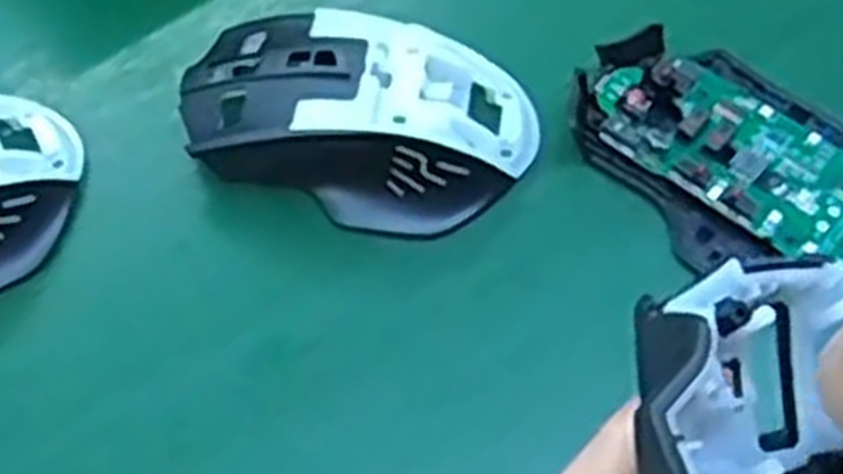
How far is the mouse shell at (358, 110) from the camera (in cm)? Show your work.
Endpoints: (204, 55), (519, 181)
Actual size ≈ 11.0 cm
Size in the image = √((519 - 204)² + (181 - 55)²) = 339 px
Focal length ≈ 1220 px
Depth = focal length · actual size / size in the image = 1220 · 11.0 / 339 = 39.6 cm
